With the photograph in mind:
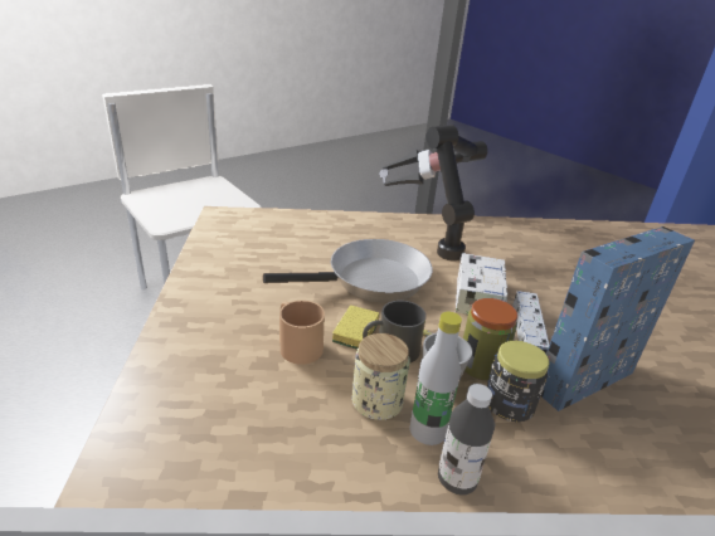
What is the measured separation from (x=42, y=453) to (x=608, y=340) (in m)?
1.563

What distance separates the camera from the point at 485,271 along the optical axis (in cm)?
115.7

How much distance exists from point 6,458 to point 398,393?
1326 millimetres

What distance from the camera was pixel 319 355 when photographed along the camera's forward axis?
959 mm

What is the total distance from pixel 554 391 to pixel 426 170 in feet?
2.551

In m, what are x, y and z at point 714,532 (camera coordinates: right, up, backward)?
(0.299, -0.222, -0.438)

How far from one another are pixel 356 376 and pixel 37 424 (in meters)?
1.301

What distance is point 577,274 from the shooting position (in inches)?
31.33

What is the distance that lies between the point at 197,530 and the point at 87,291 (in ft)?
6.820

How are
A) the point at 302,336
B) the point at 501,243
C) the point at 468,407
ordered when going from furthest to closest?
1. the point at 501,243
2. the point at 302,336
3. the point at 468,407

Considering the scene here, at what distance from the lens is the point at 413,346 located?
95.1 cm

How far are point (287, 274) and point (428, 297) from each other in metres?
0.328

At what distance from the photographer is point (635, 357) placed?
0.959 metres

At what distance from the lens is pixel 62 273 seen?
2.286 m

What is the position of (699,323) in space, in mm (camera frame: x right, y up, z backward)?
(760, -124, -1151)

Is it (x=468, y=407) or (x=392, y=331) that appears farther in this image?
(x=392, y=331)

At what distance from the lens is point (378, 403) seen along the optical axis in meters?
0.820

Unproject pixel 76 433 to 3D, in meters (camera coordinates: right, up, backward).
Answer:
(-0.880, -0.518, -1.560)

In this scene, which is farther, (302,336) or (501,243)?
(501,243)

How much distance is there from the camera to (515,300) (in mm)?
1142

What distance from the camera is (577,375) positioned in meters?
0.860

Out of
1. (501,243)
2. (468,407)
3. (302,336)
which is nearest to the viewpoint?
(468,407)
